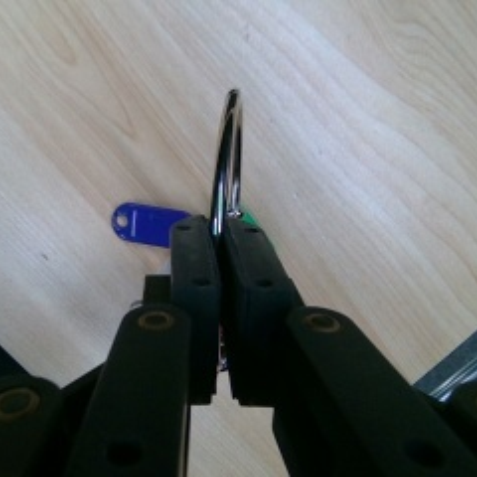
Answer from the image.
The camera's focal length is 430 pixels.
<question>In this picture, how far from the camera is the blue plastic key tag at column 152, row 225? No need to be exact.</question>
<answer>232 mm</answer>
